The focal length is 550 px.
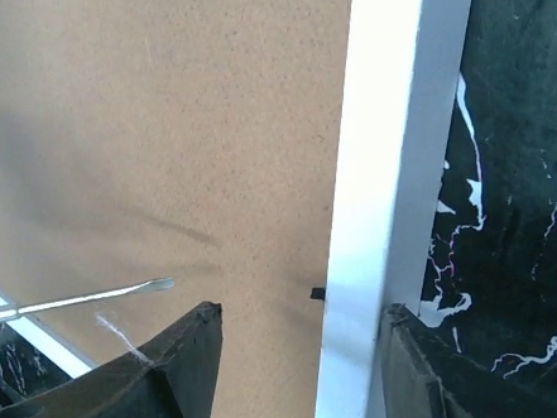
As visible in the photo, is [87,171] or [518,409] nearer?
[518,409]

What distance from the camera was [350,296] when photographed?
0.149 m

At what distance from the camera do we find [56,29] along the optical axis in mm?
236

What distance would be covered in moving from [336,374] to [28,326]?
256mm

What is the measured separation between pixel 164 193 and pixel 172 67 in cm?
4.7

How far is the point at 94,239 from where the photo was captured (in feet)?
0.847

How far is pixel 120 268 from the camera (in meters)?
0.247

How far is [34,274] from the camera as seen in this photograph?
0.316 metres

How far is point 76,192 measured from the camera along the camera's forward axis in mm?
260

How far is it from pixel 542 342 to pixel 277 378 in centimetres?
9.1

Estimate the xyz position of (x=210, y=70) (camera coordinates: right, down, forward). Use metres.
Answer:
(-0.021, -0.044, 0.179)

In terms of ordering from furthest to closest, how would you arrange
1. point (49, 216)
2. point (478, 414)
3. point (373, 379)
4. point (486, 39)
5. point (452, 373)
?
point (49, 216) > point (373, 379) > point (486, 39) > point (452, 373) > point (478, 414)

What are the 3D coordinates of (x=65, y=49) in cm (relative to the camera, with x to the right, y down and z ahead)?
(-8.6, -6.4, 23.6)

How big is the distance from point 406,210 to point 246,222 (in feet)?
0.205

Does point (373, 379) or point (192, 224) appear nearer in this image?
point (373, 379)

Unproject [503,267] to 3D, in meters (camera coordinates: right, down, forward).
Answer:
(0.061, 0.016, 0.143)

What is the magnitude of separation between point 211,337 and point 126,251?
0.117 meters

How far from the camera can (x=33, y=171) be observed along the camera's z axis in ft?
0.929

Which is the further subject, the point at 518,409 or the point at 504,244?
the point at 504,244

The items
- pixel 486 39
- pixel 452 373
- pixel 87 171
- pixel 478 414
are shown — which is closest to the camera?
pixel 478 414

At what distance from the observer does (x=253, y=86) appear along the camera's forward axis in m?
0.168

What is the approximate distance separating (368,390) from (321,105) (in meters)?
0.082

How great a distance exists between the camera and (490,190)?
14.1cm
